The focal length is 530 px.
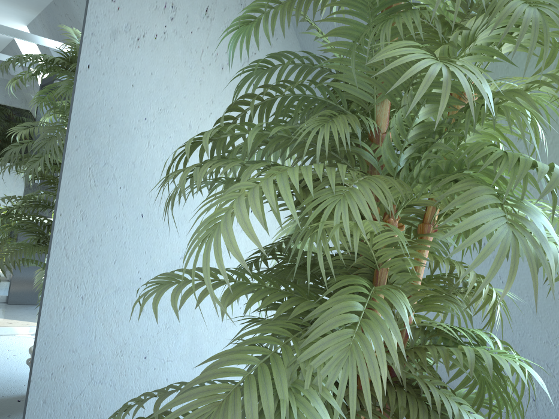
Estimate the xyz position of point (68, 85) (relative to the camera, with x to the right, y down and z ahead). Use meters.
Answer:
(-0.68, -0.40, 1.70)

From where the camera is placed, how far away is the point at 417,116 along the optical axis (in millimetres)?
967

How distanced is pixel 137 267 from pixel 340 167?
1.24 metres

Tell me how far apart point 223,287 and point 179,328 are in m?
0.23

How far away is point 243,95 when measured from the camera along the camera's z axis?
1.08 metres

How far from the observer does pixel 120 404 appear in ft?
6.19

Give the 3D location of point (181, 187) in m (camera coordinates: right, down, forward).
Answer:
(-0.20, -0.05, 1.06)

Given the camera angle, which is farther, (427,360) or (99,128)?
(99,128)

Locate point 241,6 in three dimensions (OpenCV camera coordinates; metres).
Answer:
(-0.15, -0.78, 2.03)

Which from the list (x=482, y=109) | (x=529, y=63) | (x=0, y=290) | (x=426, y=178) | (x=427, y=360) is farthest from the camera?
(x=0, y=290)

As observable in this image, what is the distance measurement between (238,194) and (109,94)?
47.6 inches

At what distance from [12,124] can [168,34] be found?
0.61 meters

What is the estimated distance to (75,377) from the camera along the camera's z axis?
5.86 ft

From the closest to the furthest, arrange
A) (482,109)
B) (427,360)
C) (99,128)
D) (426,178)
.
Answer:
(482,109) → (426,178) → (427,360) → (99,128)

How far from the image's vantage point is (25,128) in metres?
1.64

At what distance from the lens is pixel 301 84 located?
1089 mm

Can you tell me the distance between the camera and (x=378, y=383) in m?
0.75

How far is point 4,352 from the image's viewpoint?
1662 millimetres

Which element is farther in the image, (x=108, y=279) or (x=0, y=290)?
(x=108, y=279)

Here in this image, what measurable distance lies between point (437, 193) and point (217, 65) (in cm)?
125

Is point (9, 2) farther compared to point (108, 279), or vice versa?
point (108, 279)

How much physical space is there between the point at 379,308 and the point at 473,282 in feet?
1.24

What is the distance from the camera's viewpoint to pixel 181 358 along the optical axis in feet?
6.61
